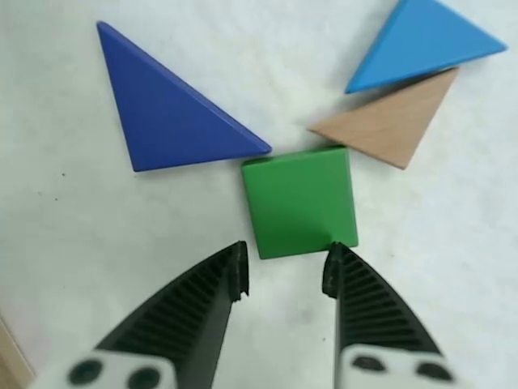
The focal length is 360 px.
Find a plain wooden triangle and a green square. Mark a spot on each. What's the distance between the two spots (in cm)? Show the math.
Plain wooden triangle: at (392, 117), depth ≈ 11.2 cm
Green square: at (299, 203), depth ≈ 12.2 cm
Difference in the image plane ≈ 3.8 cm
Depth difference = 12.2 − 11.2 = 1.0 cm
Straight-line distance = √(difference in the image plane² + depth difference²) = √(3.8² + 1.0²) = 3.9 cm
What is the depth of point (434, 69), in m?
0.106
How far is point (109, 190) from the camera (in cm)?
13.5
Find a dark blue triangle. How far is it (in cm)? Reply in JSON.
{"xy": [166, 109], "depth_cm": 11.6}
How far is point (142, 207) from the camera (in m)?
0.137
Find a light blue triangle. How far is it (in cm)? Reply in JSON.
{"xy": [425, 41], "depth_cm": 10.3}
